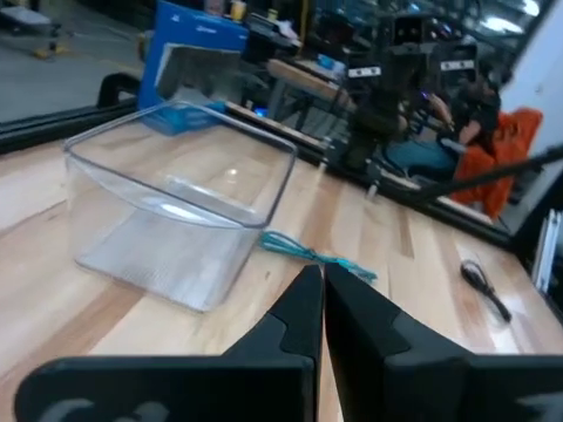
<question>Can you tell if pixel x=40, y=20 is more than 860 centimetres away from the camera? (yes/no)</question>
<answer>No</answer>
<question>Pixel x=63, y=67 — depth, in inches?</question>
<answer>133.5 inches</answer>
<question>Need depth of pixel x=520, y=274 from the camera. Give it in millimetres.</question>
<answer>661 millimetres</answer>
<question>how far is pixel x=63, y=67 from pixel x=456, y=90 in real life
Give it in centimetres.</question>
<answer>375.7 centimetres</answer>
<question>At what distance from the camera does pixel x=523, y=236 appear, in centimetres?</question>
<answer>72.1 centimetres</answer>
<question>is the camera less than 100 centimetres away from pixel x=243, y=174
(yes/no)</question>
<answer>Yes</answer>
